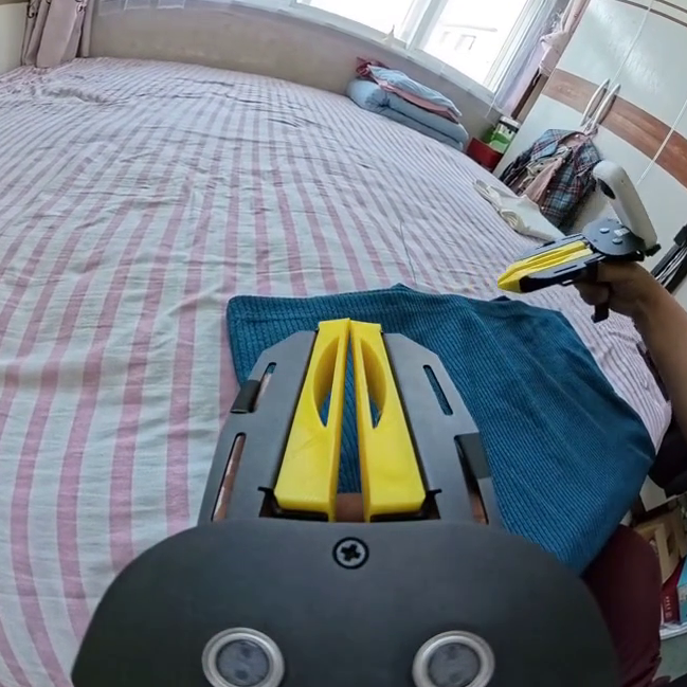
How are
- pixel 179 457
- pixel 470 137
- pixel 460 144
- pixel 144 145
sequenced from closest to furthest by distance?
pixel 179 457
pixel 144 145
pixel 460 144
pixel 470 137

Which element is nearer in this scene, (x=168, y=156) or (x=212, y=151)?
(x=168, y=156)

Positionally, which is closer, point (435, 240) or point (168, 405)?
point (168, 405)

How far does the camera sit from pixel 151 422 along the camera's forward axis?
24.9 centimetres

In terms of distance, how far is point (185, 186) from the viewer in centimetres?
49.0

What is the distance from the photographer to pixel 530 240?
105.0 centimetres

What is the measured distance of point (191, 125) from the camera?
2.204 ft

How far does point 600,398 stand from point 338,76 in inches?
106.94

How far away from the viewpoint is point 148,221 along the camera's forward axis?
1.307ft

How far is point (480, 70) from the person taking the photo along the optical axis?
221.2 centimetres

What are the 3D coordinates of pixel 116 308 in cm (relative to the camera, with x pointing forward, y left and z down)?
(29.6, 27.4, -3.7)

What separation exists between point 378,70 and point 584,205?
1.967m

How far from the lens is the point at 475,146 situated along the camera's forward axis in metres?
2.531

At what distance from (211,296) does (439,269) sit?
0.454m

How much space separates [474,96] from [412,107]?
4.200 ft

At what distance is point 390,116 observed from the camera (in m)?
1.642

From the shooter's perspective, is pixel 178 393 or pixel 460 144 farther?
pixel 460 144

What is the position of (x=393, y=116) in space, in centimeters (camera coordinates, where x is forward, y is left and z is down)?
(164.6, -34.6, -152.9)

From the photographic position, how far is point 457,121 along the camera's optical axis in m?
1.758

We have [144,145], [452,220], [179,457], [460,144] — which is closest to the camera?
[179,457]

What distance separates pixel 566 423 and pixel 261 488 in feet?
1.757

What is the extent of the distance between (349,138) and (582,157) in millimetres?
2001

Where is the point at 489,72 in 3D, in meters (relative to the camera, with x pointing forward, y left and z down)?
(2.243, -1.694, -3.030)
